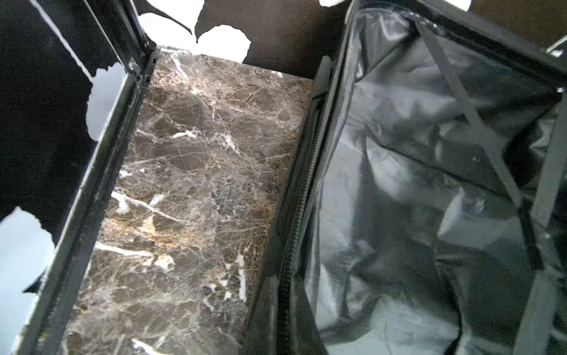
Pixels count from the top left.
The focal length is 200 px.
Need the closer of the spot at (287, 294) and the spot at (150, 128) to the camera. Answer: spot at (287, 294)
If I drew a straight line from the spot at (223, 106) to the spot at (85, 274), how long would it be in mm? Number only. Answer: 207
Which of these is closer to the viewer: the spot at (223, 106) or the spot at (85, 274)? Answer: spot at (85, 274)
What is the direct line distance between the spot at (260, 57) and the spot at (75, 258) in mm? Number only. Answer: 309
Checking: how far is the spot at (75, 258) from my camera right now in mm? Number only. Answer: 190
dist the spot at (181, 279) to the spot at (287, 294) in mm? Number only. Answer: 145
For the spot at (260, 57) and the spot at (181, 279), how much farther from the camera is the first in mm? Number only. Answer: 114
